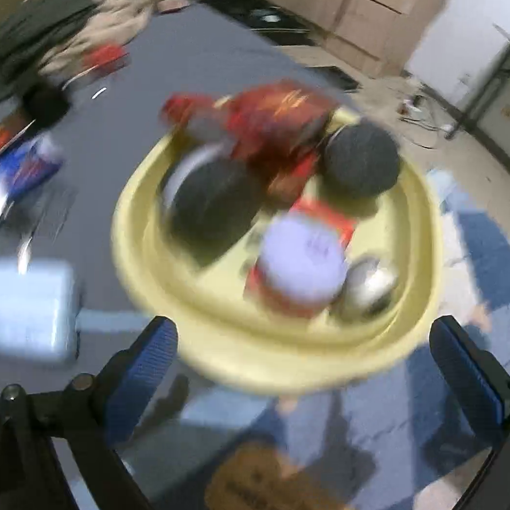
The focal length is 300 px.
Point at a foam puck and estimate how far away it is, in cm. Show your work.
Location: (360, 161)
Endpoints: (361, 120), (361, 197)
Apparent size = 197 - 120 = 77 px
Physical size ≈ 6.5 cm
Distance = focal length * physical size / apparent size = 300 * 6.5 / 77 = 25.3 cm
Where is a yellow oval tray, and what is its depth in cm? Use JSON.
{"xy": [244, 346], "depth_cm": 15.7}
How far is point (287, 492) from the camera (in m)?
0.14
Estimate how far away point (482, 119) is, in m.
1.61
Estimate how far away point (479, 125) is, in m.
1.65
